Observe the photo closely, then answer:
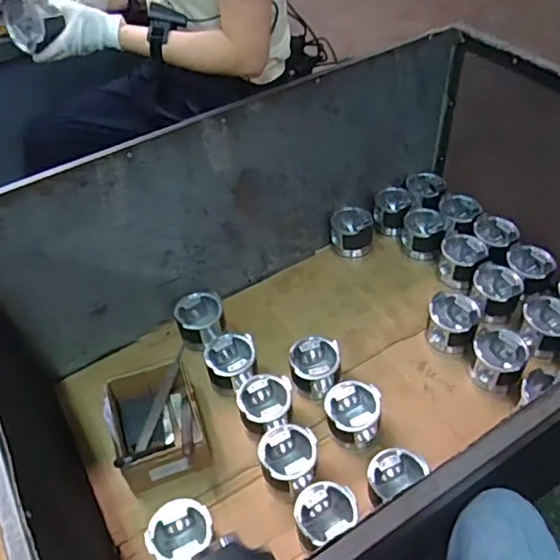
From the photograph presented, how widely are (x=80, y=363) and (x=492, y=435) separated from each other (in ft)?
2.82

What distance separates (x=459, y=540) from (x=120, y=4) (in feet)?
3.67

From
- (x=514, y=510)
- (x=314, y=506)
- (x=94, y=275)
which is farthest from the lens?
(x=94, y=275)

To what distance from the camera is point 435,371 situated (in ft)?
3.61

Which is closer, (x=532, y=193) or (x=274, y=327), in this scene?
(x=274, y=327)

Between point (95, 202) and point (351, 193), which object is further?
point (351, 193)

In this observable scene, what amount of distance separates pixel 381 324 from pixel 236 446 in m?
0.40

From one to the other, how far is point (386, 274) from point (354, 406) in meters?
0.37

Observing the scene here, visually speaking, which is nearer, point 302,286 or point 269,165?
point 269,165

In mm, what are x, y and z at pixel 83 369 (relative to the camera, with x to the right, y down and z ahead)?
(-410, 187, 1149)

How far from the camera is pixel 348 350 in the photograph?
1.15m

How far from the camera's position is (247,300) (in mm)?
1280

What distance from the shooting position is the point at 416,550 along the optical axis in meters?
0.94

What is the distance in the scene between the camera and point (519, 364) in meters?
1.04

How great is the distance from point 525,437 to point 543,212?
1.03m

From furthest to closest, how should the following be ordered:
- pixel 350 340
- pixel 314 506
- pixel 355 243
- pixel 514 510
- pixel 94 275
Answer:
pixel 355 243 → pixel 350 340 → pixel 94 275 → pixel 314 506 → pixel 514 510

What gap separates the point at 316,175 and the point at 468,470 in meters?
0.80

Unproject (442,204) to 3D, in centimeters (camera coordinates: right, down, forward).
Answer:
(37.8, -17.5, 128.4)

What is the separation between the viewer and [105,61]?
1.20 m

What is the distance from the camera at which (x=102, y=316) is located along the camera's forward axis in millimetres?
1104

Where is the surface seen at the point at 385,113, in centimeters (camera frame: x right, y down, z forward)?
(22.8, -35.9, 118.8)

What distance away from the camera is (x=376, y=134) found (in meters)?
1.22

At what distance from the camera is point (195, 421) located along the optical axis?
972 millimetres
